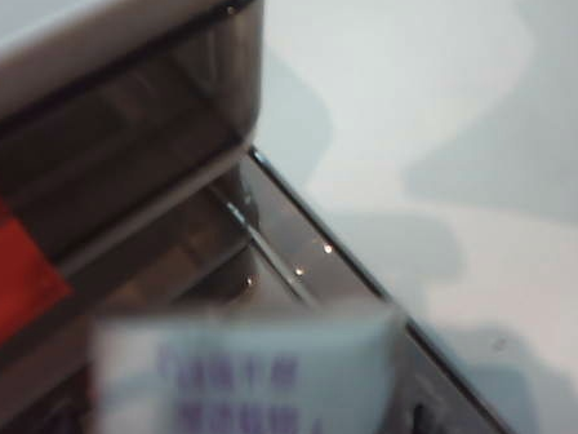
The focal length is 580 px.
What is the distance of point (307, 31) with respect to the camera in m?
0.281

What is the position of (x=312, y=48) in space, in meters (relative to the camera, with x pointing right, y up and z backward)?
(0.011, 0.080, -0.276)

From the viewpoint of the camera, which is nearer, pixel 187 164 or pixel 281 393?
pixel 281 393

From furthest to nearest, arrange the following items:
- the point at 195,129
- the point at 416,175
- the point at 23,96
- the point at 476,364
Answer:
1. the point at 416,175
2. the point at 476,364
3. the point at 195,129
4. the point at 23,96

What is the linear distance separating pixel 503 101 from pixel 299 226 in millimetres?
116

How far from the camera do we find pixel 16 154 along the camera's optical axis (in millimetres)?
94

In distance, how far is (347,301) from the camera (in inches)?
8.72

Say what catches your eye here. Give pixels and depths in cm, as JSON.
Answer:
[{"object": "napkins", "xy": [254, 411], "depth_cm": 9.7}]

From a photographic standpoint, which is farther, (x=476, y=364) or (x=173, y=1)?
(x=476, y=364)

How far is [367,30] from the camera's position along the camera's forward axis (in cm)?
28.3

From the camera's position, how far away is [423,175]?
24.8 cm

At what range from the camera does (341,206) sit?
0.240 m

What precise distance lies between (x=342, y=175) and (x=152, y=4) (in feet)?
0.545

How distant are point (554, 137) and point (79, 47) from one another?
231 millimetres

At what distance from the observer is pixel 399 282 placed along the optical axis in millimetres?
226

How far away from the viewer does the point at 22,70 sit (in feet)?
0.267

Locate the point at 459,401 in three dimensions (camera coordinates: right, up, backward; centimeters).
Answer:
(6.0, -6.4, -20.8)

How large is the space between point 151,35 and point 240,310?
142 millimetres
